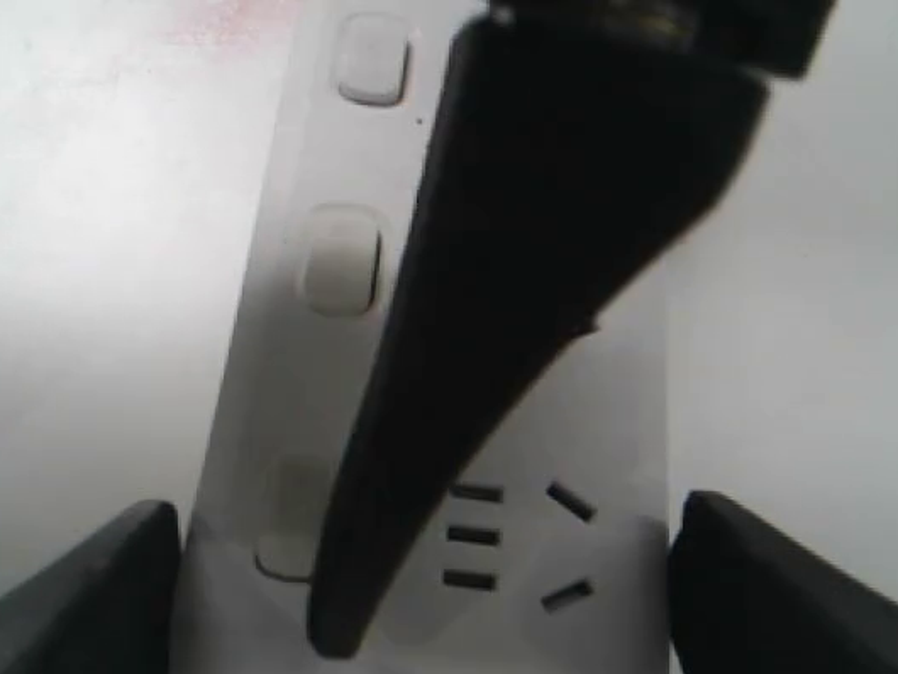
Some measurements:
Tell me if the tool tip is pointed at the power strip at 592,375 with no more than 0.02 m of miss. Format: JSON
Answer:
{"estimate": false}
Is the end switch at 288,527 less than 0.01 m from where the fingers end? Format: JSON
Answer:
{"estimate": false}
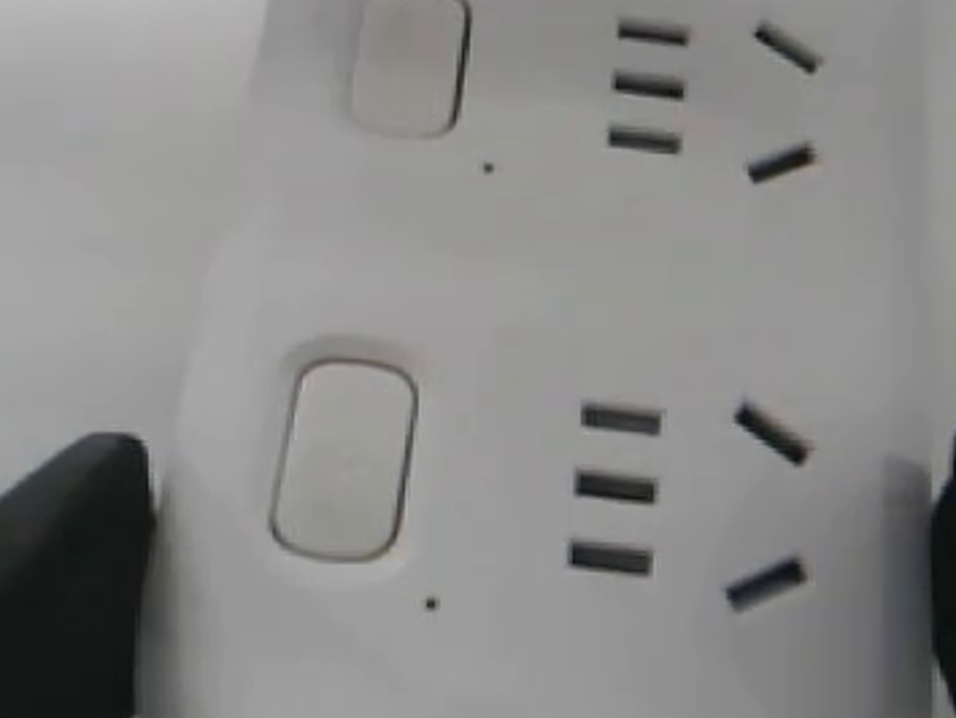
Tell me if the tool tip is pointed at the power strip at 568,255 with no more than 0.05 m of miss. Format: JSON
Answer:
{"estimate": true}
